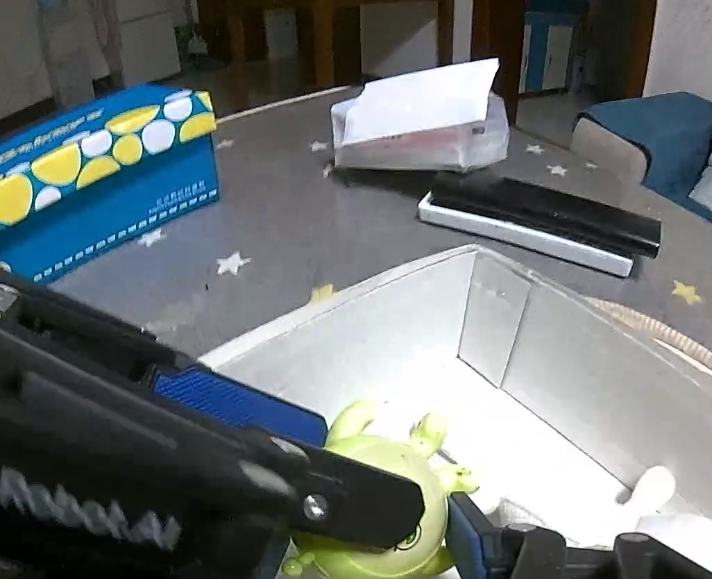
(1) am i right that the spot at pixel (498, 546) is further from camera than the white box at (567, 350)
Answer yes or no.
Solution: no
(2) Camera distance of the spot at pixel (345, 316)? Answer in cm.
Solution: 19.0 centimeters
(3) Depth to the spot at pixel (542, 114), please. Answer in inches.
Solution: 101.1 inches
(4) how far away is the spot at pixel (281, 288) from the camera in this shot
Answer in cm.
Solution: 30.9 centimeters
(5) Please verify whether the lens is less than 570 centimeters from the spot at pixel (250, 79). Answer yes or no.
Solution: yes
